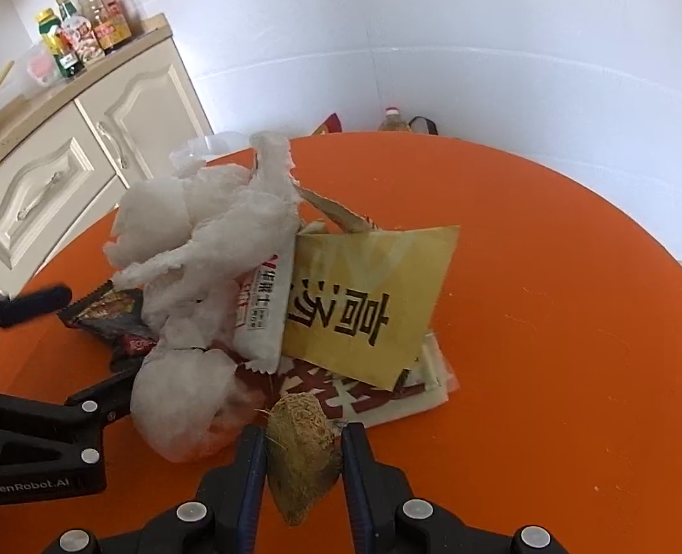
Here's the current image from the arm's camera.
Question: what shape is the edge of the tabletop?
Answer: curved, like a circle

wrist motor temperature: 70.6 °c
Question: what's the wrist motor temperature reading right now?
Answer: the wrist motor is at 70.6 °c.

Question: quick check: the round orange table at column 595, row 323 or the black snack wrapper at column 104, row 314 closer to cam?
Answer: the round orange table

Question: Guess how far the yellow packet at column 365, row 298 is from the lens.
Answer: 162 millimeters

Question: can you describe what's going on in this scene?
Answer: a gripper is holding a rough, brownish lump over an orange table with a pile of plastic bags and food packaging on it. behind the table there's a white wall, and off to the left are pale cabinets with some bottles on top.

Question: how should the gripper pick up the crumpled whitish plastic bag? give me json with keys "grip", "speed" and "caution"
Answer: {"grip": "pinch a loose fold of the plastic", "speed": "slow", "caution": "it's thin and may tear or drag nearby items along"}

